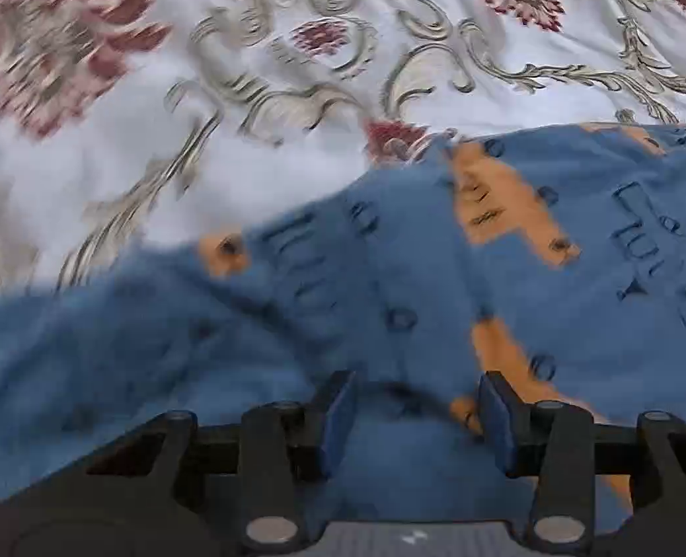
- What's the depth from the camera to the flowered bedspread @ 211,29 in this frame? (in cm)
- about 27.0 centimetres
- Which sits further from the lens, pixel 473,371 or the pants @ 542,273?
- the pants @ 542,273
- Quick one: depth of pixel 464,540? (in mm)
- about 57 millimetres
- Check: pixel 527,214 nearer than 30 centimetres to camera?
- yes
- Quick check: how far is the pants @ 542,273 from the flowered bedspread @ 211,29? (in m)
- about 0.240 metres
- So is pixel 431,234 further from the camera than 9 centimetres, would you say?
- yes
